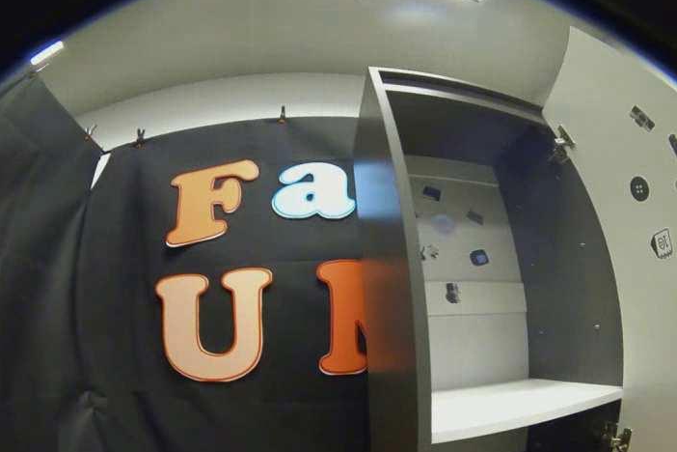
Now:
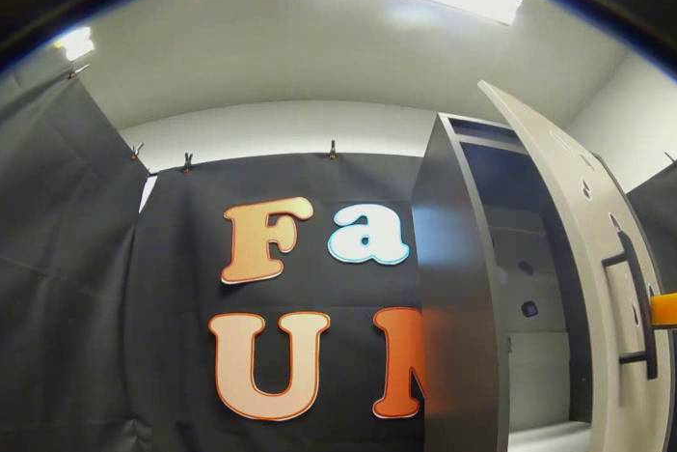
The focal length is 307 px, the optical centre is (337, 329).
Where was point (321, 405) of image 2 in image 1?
[266, 362]
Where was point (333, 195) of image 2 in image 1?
[279, 156]
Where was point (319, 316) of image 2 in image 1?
[261, 272]
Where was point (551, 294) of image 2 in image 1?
[503, 243]
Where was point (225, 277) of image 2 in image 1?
[170, 241]
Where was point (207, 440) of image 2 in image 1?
[161, 408]
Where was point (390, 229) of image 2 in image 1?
[336, 185]
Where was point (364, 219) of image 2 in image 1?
[309, 177]
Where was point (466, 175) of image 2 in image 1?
[388, 124]
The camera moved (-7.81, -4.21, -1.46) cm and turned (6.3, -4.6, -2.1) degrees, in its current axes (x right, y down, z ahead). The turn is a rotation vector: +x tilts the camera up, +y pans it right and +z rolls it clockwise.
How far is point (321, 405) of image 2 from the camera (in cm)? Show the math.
In image 1: (266, 362)
Lens distortion: too large to triangulate
Depth by eye ≈ 72.4 cm
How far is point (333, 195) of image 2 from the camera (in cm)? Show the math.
In image 1: (279, 156)
Lens distortion: too large to triangulate
Depth by eye ≈ 85.9 cm
